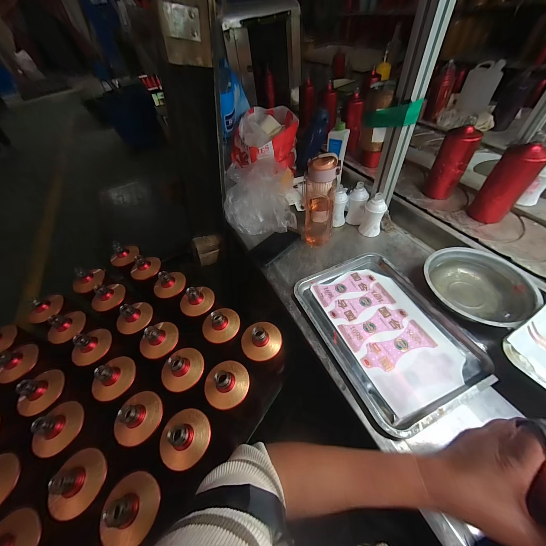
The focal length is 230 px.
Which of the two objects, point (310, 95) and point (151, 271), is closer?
point (151, 271)

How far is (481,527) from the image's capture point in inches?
8.53

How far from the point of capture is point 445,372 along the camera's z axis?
0.419 meters

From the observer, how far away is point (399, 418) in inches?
14.74

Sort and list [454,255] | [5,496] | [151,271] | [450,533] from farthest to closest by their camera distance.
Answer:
[151,271]
[454,255]
[5,496]
[450,533]

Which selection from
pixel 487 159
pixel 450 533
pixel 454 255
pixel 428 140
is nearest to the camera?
pixel 450 533

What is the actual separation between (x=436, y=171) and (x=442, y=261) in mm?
312

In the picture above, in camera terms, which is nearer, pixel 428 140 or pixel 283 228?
pixel 283 228

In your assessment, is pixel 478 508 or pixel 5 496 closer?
pixel 478 508

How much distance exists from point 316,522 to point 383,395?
0.680 ft

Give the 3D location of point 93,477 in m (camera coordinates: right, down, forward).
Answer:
(-0.270, 0.307, 0.347)

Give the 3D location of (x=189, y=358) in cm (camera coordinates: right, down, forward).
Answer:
(-16.0, 16.3, 44.0)

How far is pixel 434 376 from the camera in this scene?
1.367ft

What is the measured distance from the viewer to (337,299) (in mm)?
537

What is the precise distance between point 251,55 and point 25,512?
5.611 ft

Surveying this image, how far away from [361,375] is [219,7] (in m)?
1.529

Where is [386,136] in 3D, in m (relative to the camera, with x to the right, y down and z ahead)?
(0.269, -0.322, 0.545)

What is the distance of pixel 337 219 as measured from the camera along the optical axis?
0.700 metres

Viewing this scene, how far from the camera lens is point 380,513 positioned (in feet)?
1.098

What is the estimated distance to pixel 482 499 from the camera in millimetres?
222

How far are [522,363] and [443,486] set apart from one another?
282 mm

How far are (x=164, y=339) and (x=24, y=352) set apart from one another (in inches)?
11.89

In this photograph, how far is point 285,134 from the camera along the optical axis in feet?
2.612
